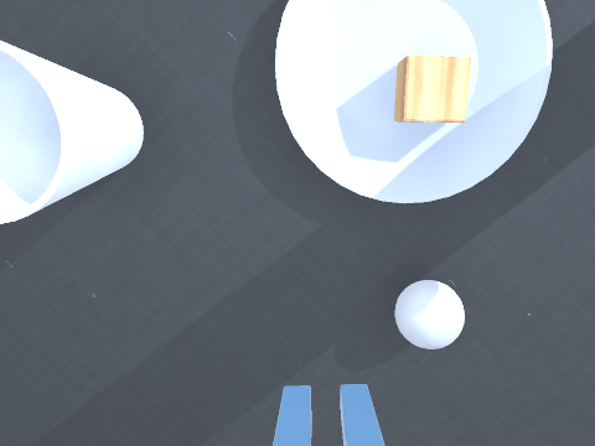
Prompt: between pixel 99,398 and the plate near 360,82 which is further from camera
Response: That's pixel 99,398.

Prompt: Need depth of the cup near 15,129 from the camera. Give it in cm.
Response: It's roughly 23.7 cm from the lens.

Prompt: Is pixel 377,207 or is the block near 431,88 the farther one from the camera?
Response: Pixel 377,207 lies farther out.

